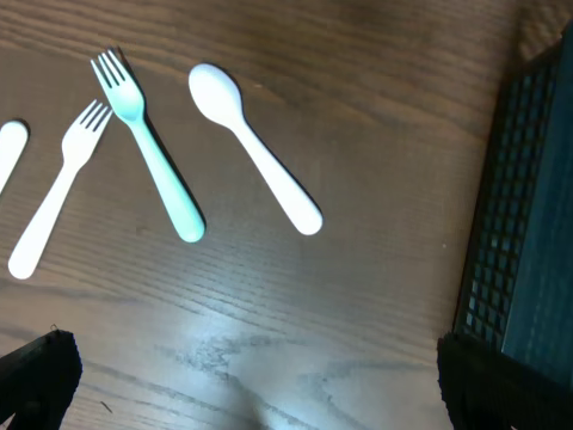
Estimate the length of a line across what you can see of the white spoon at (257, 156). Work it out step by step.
Physical span ≈ 16.0 cm
Edges: (196, 65), (309, 234)
Apparent span = √((309 − 196)² + (234 − 65)²) = 203 px
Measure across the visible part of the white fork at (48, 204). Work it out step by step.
Physical span ≈ 16.1 cm
Edges: (14, 275), (99, 102)
Apparent span = √((99 − 14)² + (275 − 102)²) = 193 px
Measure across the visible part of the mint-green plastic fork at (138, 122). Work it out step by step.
Physical span ≈ 16.7 cm
Edges: (103, 52), (197, 240)
Apparent span = √((197 − 103)² + (240 − 52)²) = 210 px
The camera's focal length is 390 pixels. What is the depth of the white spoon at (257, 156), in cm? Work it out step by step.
Depth = focal length × physical span ÷ apparent span = 390 × 16.0 ÷ 203 = 30.7 cm
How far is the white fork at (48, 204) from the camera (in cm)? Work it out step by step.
Depth = focal length × physical span ÷ apparent span = 390 × 16.1 ÷ 193 = 32.5 cm
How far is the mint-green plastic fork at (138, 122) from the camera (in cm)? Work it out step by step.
Depth = focal length × physical span ÷ apparent span = 390 × 16.7 ÷ 210 = 31.0 cm
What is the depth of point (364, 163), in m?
0.306
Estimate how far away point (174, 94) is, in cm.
30.8
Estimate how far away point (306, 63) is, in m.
0.302
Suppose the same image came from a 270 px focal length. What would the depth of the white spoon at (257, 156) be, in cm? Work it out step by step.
Depth = focal length × physical span ÷ apparent span = 270 × 16.0 ÷ 203 = 21.3 cm
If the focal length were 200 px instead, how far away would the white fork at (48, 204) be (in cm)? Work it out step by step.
Depth = focal length × physical span ÷ apparent span = 200 × 16.1 ÷ 193 = 16.7 cm
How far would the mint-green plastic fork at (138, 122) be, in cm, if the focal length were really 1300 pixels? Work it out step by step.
Depth = focal length × physical span ÷ apparent span = 1300 × 16.7 ÷ 210 = 103.4 cm
